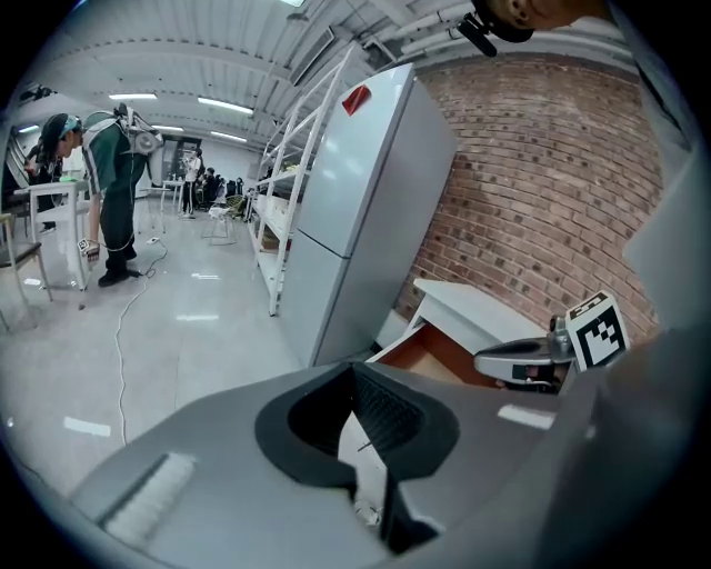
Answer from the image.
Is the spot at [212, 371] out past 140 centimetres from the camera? no
